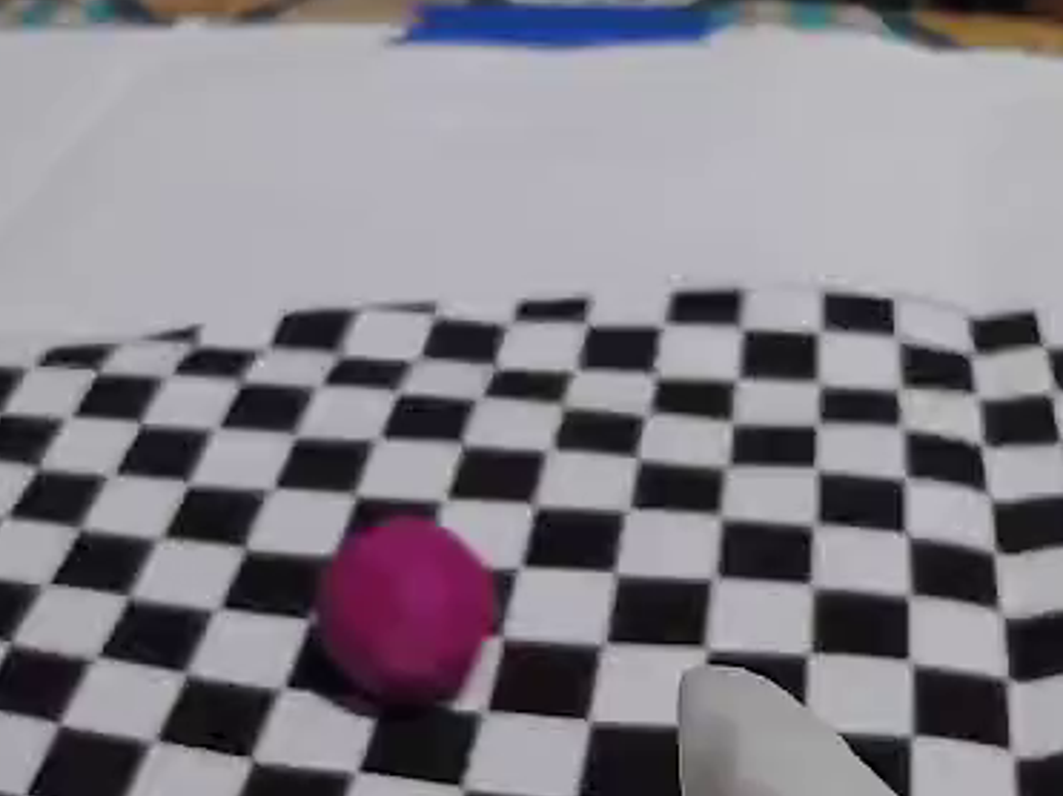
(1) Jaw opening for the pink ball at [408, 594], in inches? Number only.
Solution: 1.2
